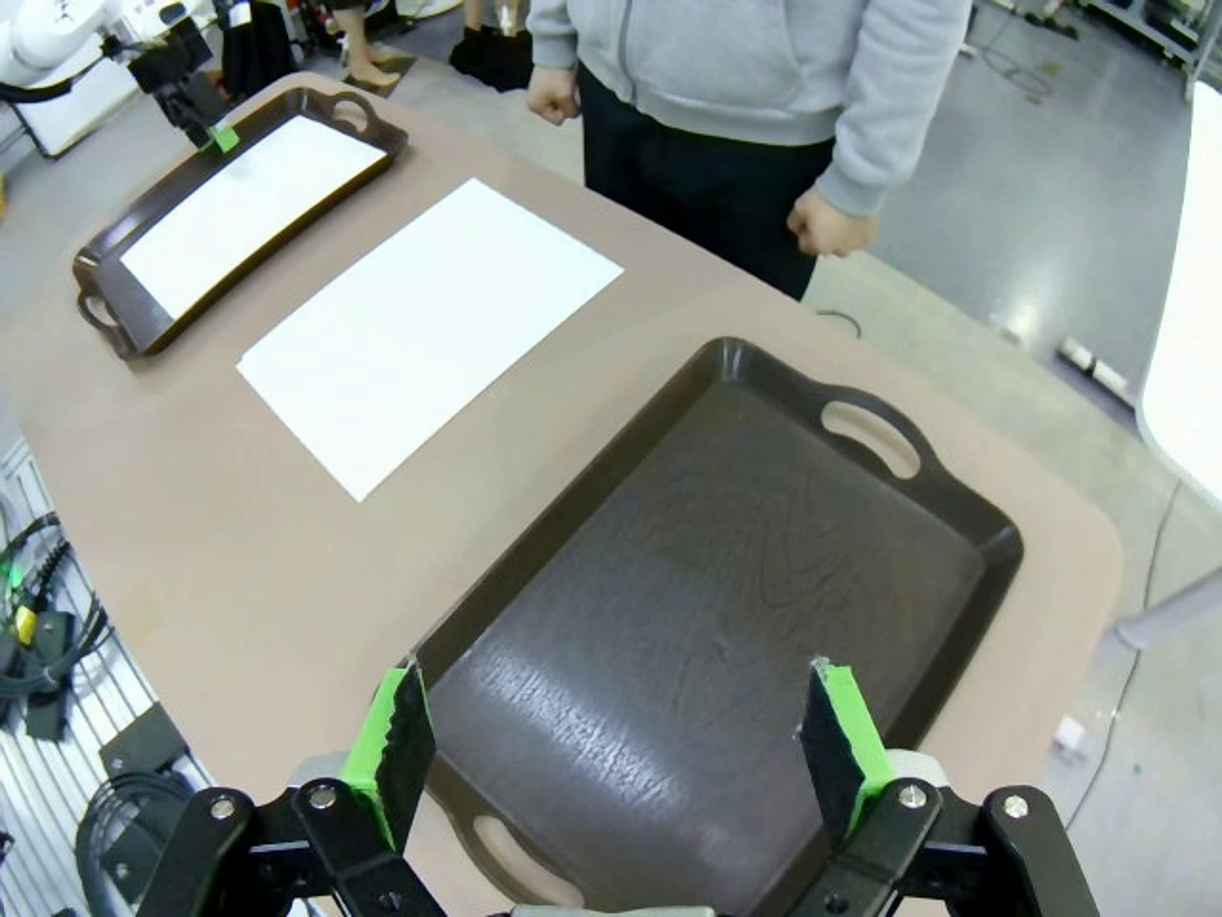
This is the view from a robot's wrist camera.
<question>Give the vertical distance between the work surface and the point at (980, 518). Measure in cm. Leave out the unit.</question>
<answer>2.2</answer>
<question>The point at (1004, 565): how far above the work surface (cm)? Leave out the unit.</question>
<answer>2.3</answer>
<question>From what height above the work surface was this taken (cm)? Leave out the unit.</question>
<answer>45.2</answer>
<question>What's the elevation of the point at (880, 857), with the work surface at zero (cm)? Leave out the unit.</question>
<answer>35.7</answer>
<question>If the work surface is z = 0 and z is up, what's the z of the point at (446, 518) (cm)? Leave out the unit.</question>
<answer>0.0</answer>
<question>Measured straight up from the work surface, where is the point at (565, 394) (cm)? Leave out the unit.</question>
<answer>0.0</answer>
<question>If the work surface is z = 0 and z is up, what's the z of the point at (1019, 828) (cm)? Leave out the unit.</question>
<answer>35.5</answer>
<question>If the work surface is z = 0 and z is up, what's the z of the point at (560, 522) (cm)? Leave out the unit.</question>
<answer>2.0</answer>
